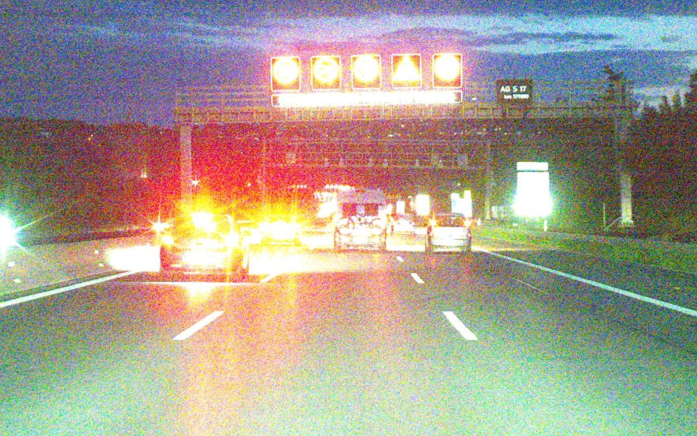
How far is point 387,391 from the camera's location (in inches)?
586

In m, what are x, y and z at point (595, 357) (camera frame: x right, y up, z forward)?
(2.59, -1.46, 18.57)

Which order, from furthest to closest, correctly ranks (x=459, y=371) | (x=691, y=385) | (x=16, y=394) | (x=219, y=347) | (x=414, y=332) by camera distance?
(x=414, y=332) > (x=219, y=347) > (x=459, y=371) > (x=691, y=385) > (x=16, y=394)

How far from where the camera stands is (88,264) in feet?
129

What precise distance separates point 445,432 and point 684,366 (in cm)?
615

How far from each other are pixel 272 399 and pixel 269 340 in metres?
6.38

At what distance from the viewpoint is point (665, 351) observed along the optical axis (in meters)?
19.3

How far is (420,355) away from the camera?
18.7 m

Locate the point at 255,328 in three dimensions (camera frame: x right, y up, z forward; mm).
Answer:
(-1203, -1411, 22864)

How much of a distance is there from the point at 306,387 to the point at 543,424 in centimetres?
311

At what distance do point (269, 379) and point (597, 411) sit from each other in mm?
3543

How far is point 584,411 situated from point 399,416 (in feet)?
4.89

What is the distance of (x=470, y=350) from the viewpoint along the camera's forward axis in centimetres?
1945

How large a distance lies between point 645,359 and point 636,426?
5922 millimetres

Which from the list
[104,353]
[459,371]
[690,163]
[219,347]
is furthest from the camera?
[690,163]

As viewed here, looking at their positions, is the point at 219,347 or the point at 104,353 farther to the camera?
the point at 219,347

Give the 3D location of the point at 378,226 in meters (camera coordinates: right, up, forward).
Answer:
(1.10, -0.31, 66.63)

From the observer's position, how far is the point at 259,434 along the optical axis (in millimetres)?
12024

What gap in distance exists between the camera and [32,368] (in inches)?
665

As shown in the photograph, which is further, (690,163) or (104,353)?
(690,163)

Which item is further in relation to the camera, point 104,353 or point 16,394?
point 104,353

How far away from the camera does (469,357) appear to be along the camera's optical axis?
1826cm

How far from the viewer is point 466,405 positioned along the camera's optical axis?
14.0m
